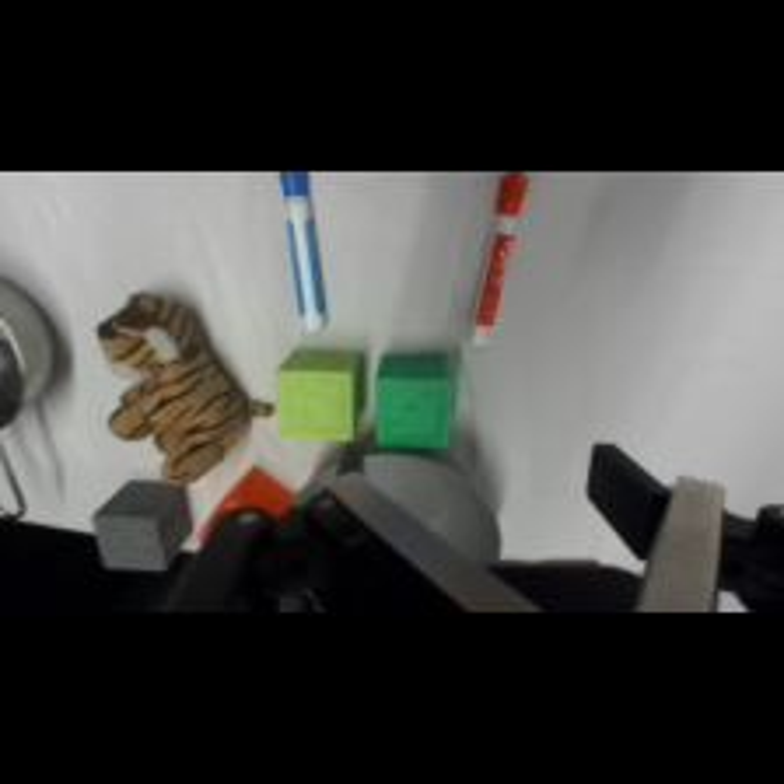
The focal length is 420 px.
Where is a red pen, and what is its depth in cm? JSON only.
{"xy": [512, 190], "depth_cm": 28.1}
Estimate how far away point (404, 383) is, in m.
0.29
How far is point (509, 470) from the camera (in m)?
0.38
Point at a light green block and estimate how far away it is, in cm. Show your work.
Position in the image: (320, 393)
Edge pixels: (278, 395), (358, 395)
Apparent span = 358 - 278 = 80 px
Real span ≈ 5.8 cm
Distance = focal length · real span / apparent span = 420 · 5.8 / 80 = 30.4 cm
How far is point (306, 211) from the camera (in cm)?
29.3
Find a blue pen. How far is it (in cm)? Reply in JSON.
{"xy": [309, 285], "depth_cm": 30.7}
